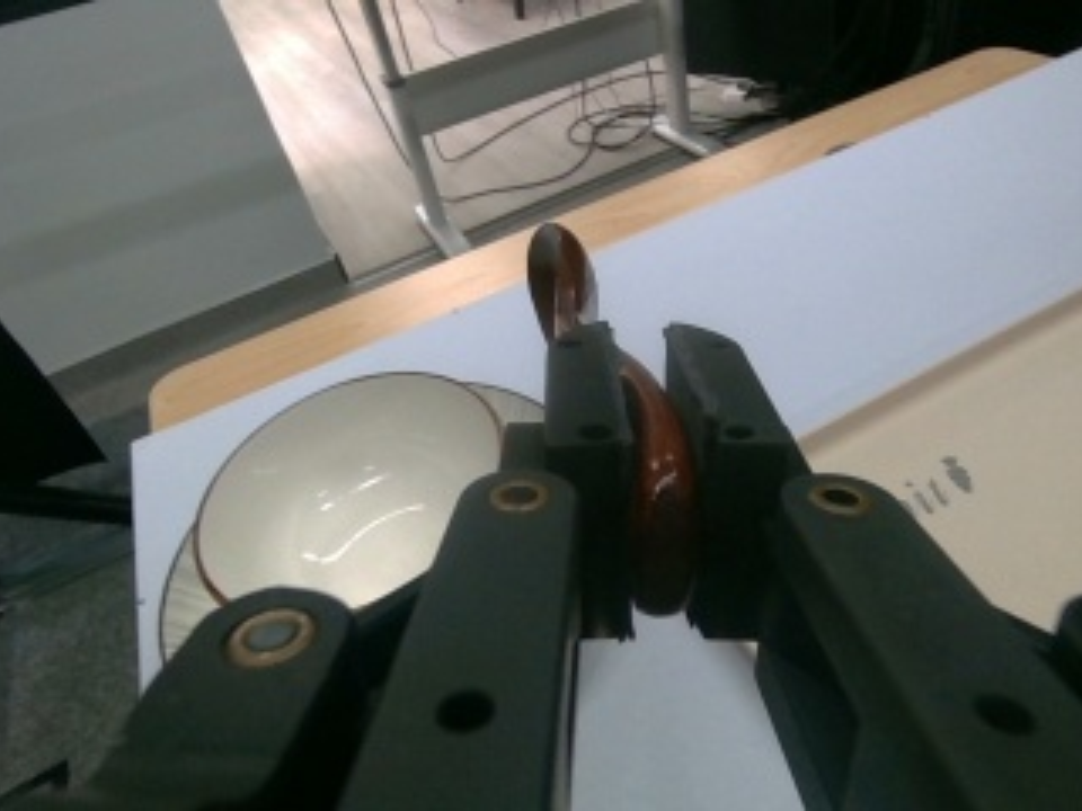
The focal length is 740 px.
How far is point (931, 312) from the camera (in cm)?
39.7
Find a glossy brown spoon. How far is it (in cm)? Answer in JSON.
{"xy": [671, 582], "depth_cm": 9.3}
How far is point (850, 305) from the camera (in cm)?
41.3
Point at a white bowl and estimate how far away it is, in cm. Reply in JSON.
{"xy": [333, 498], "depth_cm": 29.9}
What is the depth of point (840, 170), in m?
0.527
